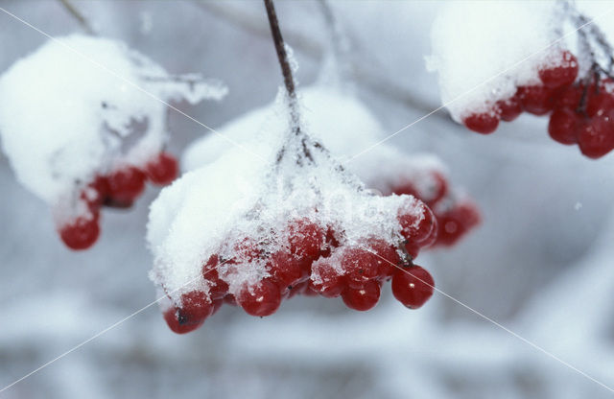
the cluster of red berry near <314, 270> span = 6 centimeters
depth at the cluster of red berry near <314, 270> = 18 centimeters
